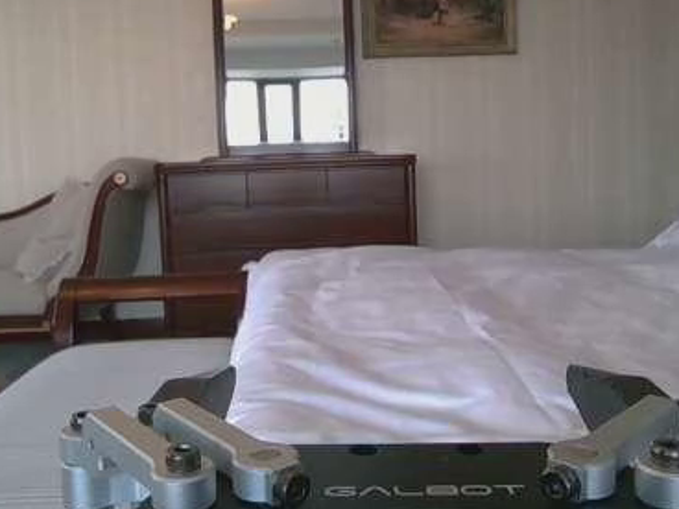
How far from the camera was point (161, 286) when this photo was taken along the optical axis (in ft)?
5.898

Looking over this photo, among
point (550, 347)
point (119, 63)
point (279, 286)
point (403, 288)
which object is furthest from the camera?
point (119, 63)

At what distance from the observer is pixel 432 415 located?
2.158ft

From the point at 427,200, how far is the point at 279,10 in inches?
48.02

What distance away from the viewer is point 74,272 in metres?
3.003

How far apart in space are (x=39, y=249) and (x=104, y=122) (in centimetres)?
78.1

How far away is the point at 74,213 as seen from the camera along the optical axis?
10.738 feet

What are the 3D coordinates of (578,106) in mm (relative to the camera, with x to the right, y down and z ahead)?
(1258, -782, 3752)

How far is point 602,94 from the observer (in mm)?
3750

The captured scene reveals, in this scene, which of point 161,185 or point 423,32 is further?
point 423,32

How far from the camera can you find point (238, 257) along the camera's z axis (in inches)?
129.57

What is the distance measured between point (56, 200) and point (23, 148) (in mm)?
415

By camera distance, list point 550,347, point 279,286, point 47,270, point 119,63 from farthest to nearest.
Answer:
point 119,63 > point 47,270 > point 279,286 > point 550,347

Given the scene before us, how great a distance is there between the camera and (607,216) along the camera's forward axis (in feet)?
12.550

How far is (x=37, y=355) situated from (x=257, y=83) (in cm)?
165.9

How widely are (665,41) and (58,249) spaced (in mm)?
3182

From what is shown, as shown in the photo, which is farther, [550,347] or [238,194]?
[238,194]

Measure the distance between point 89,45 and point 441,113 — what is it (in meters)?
1.812

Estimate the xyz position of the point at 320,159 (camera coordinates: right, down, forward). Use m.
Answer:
(-0.084, -0.428, 3.259)

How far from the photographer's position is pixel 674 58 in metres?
3.743

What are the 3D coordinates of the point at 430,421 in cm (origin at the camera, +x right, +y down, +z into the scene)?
(8.0, 14.4, 63.8)

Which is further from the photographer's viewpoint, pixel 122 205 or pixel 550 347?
pixel 122 205

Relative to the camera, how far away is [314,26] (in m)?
3.610
